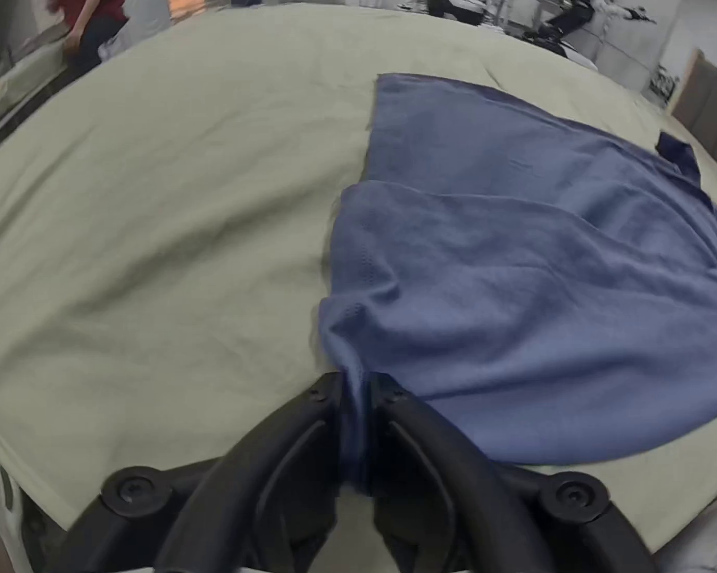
The scene depth at the spot at pixel [239, 318] is 5 inches.
Along the camera's viewing axis, the spot at pixel [434, 321] is 6 inches out.
From the camera's viewpoint, the closer of the spot at pixel [467, 378] and the spot at pixel [524, 69] is the spot at pixel [467, 378].
